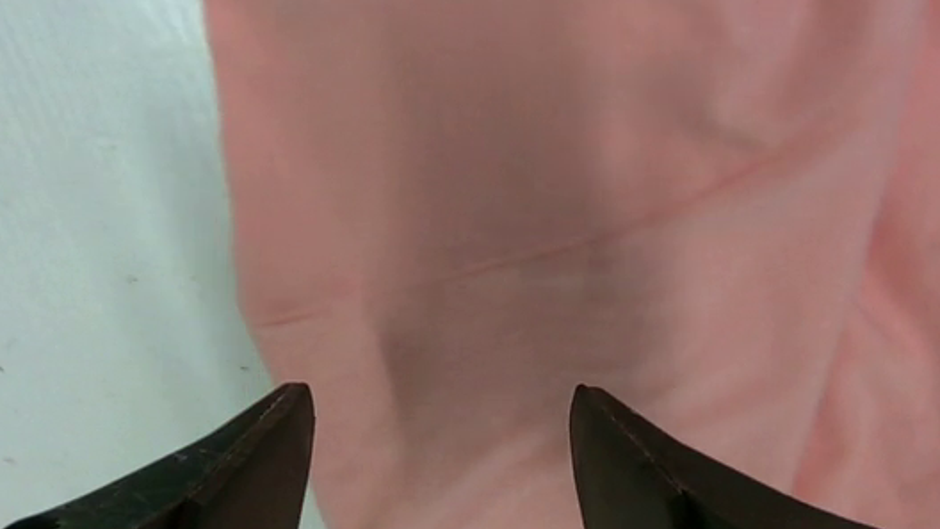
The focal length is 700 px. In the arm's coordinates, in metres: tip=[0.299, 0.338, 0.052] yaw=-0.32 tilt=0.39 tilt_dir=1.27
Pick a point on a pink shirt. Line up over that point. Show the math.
Pink shirt: pixel (656, 141)
Where the gripper would land: (441, 304)
Gap right in the image ≈ 0.051 m
Gap up in the image ≈ 0.044 m
Image right, in the arm's axes = (cos(yaw), sin(yaw)) = (cos(-0.32), sin(-0.32)) = (0.949, -0.315)
Image up, in the arm's axes = (-sin(yaw), cos(yaw)) = (0.315, 0.949)
Move = gap right × image right + gap up × image up = 0.051 × (0.949, -0.315) + 0.044 × (0.315, 0.949) = (0.062, 0.026) m
Target = tip + move = (0.299, 0.338) + (0.062, 0.026) = (0.361, 0.364) m
Distance to move = √(0.062² + 0.026²) = 0.067 m
Lined up to begin with (within 0.02 m)? 0.067 ≥ 0.02, so no
